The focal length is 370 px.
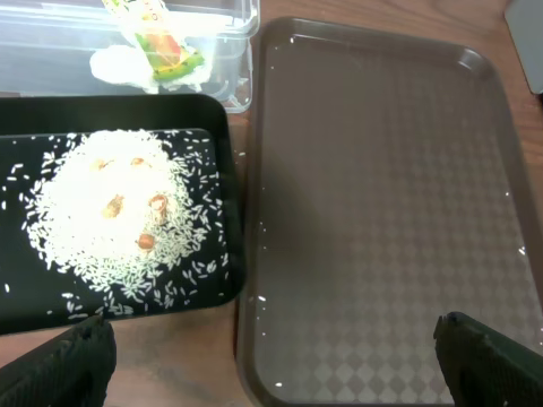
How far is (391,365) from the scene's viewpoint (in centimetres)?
30.0

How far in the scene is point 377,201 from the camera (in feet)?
1.180

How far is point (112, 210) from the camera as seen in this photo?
1.001ft

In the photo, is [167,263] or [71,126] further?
[71,126]

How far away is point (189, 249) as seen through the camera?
1.016 feet

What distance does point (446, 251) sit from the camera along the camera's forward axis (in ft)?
1.147

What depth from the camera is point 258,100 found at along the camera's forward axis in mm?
383

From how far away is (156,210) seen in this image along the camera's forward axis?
0.314m

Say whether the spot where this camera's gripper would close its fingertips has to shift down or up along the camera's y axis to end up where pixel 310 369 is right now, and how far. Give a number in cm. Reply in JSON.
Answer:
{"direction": "down", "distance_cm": 9.7}

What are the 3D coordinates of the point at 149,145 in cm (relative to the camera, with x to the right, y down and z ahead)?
(-11.3, -5.4, 34.1)

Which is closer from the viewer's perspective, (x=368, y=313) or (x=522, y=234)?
(x=368, y=313)

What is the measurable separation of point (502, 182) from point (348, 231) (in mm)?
192

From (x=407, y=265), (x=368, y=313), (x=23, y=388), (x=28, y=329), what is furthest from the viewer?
(x=407, y=265)

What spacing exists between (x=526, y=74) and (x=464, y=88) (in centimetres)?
10.6

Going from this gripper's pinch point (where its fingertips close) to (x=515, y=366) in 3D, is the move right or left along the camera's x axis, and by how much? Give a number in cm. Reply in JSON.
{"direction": "right", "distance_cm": 4.5}

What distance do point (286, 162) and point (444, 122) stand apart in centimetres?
19.6

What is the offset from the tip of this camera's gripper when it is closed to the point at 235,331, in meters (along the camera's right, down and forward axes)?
(-0.028, 0.069, 0.198)

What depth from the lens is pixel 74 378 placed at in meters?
0.077

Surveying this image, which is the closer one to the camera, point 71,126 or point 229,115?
point 71,126

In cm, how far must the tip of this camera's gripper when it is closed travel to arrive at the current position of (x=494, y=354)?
5.1

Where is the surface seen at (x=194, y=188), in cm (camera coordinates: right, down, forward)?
(-7.0, -1.4, 33.2)

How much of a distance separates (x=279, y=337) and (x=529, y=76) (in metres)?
0.459

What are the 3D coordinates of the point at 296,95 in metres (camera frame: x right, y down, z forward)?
(0.027, -0.116, 0.395)

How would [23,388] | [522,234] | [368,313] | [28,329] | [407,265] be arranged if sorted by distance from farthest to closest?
[522,234], [407,265], [368,313], [28,329], [23,388]

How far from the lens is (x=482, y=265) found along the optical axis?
13.78 inches

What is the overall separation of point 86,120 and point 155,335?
19.6 centimetres

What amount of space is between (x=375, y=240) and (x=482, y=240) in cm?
11.4
